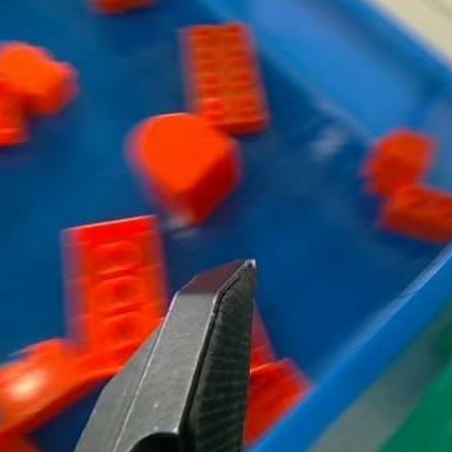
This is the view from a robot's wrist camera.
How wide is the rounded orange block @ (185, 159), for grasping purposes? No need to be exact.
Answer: 2 inches
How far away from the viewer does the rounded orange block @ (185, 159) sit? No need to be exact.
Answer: 8 inches
